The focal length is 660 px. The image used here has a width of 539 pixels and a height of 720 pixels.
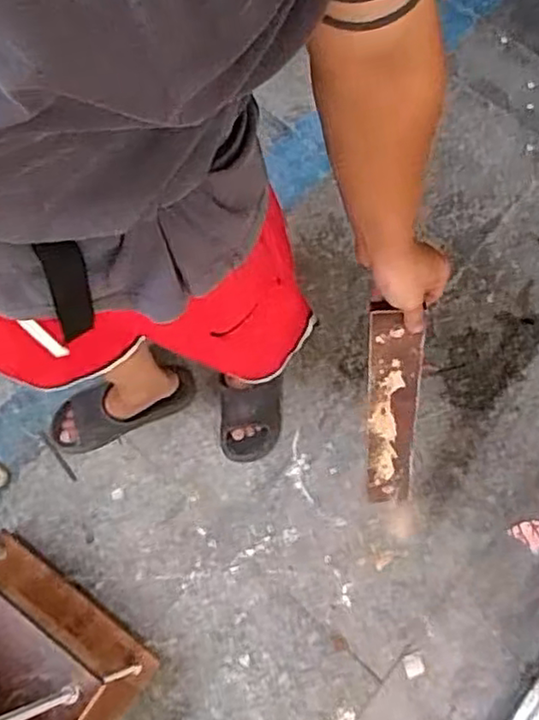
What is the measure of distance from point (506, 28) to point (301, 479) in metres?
1.330

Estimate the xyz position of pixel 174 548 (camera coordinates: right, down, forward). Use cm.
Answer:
(-17.9, 36.7, 141.0)

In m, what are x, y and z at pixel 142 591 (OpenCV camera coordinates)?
(-0.236, 0.441, 1.393)

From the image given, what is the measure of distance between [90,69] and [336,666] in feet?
4.202

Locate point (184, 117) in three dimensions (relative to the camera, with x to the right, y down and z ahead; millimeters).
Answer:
(-44, -133, 354)

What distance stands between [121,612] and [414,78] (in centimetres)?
122.2

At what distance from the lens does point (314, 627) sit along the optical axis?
4.453 feet

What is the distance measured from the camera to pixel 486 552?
1.350m

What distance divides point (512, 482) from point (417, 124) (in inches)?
42.82

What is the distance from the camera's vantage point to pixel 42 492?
1.466 meters

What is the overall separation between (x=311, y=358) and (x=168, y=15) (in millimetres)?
1238

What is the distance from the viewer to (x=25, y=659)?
1.040 meters

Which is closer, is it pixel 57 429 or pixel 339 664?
pixel 339 664

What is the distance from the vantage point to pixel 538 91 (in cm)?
161.9

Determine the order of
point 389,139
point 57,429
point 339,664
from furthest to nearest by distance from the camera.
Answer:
1. point 57,429
2. point 339,664
3. point 389,139

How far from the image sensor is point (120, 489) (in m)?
1.448

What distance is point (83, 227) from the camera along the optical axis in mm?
463

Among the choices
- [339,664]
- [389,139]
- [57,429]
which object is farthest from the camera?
[57,429]

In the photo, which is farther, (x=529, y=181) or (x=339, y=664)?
(x=529, y=181)

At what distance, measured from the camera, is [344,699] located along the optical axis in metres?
1.321

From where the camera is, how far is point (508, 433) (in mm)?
1418

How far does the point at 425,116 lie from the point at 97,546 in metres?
1.186
